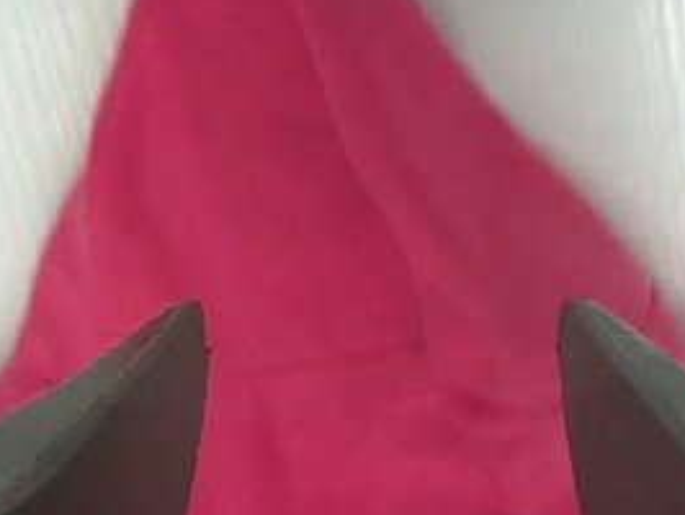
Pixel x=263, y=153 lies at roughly 0.239 meters from the camera.
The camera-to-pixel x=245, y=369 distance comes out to 0.265 meters.
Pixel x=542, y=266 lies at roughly 0.230 meters from the camera.
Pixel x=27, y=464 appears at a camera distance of 0.089 meters.
